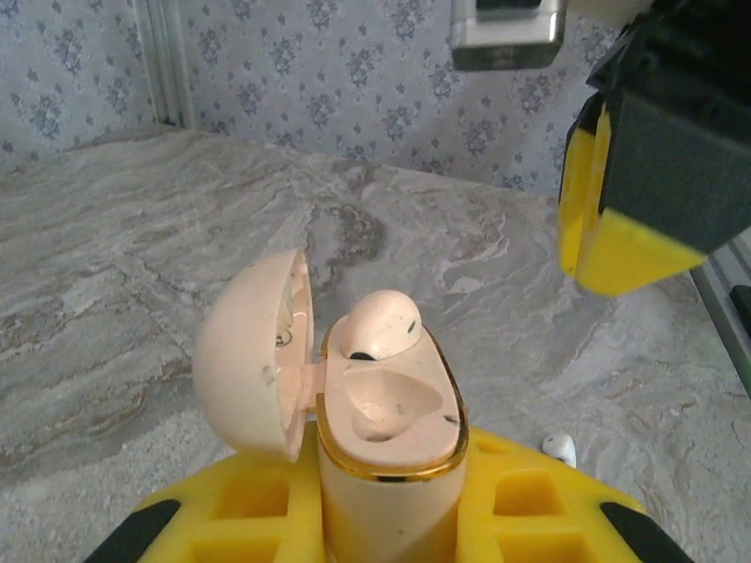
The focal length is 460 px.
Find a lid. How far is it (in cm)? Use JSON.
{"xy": [254, 346], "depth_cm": 6.0}
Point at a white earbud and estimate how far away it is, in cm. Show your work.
Position in the image: (384, 323)
Edges: (346, 324), (421, 324)
Size in the image = 421 - 346 = 75 px
Actual size ≈ 1.3 cm
Depth = focal length * actual size / size in the image = 460 * 1.3 / 75 = 8.0 cm
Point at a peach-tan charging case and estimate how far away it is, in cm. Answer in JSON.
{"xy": [379, 389], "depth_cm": 6.9}
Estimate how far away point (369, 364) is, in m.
0.07
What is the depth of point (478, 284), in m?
0.39
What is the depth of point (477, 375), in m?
0.30
